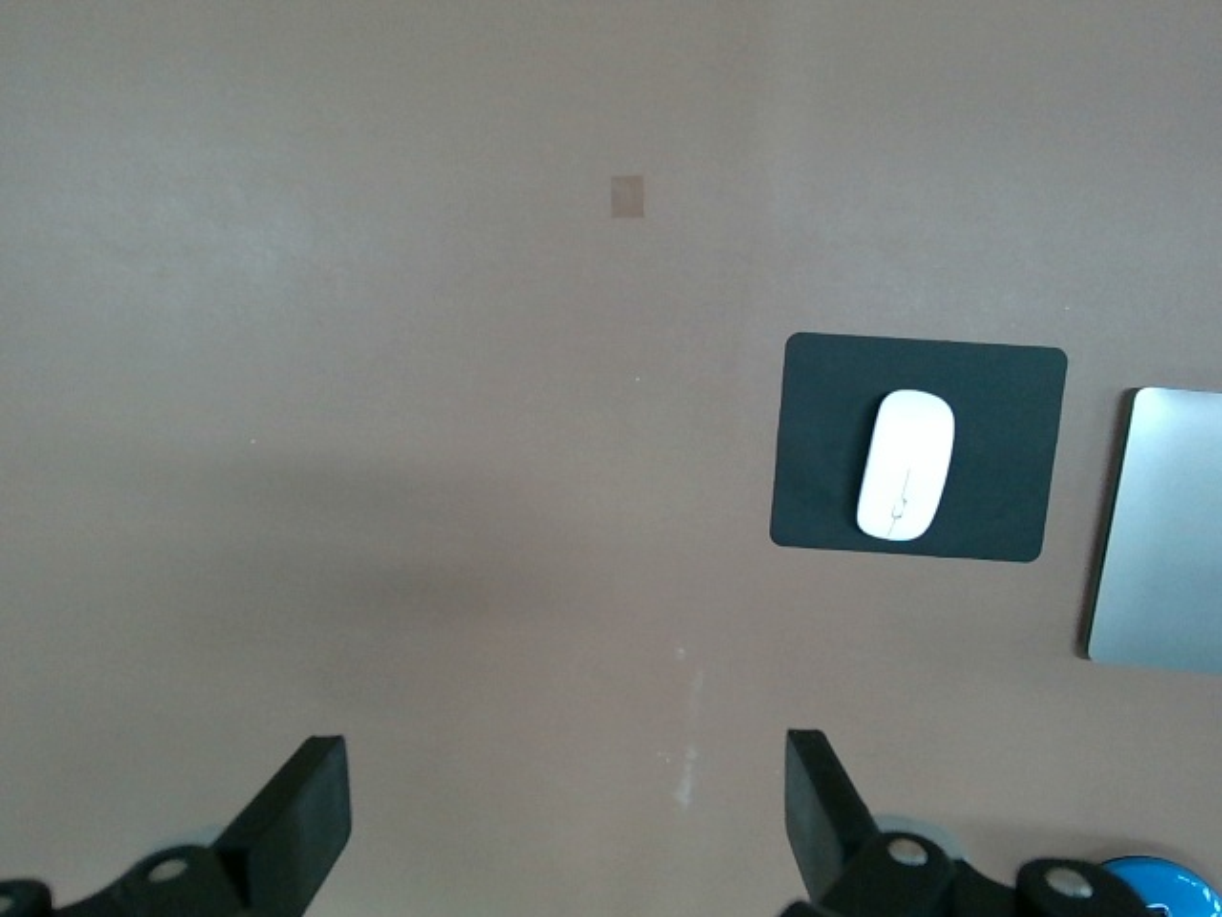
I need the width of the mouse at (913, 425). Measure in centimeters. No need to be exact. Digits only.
6
